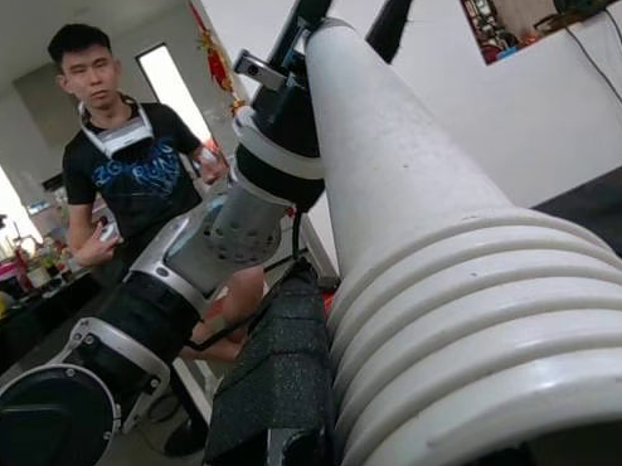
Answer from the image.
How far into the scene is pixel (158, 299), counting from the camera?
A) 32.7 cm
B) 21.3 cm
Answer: A
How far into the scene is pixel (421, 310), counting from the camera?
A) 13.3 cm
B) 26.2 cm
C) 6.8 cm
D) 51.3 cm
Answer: C
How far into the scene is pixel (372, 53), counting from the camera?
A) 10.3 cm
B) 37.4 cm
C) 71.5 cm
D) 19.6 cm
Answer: D
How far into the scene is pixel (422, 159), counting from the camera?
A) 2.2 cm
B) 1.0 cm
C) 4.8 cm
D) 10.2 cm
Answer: D
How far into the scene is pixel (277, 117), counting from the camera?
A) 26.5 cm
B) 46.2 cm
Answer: A
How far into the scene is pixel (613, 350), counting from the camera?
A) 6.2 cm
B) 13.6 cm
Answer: A
